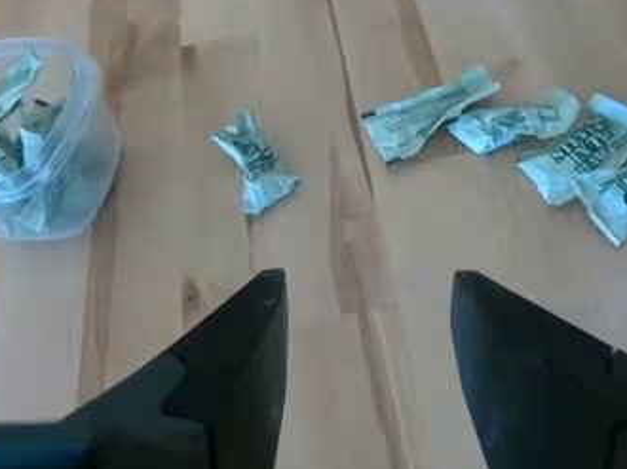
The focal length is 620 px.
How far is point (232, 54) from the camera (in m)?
0.333
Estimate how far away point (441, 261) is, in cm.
24.6
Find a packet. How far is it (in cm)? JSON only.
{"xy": [405, 120], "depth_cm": 28.1}
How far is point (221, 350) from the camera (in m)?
0.074
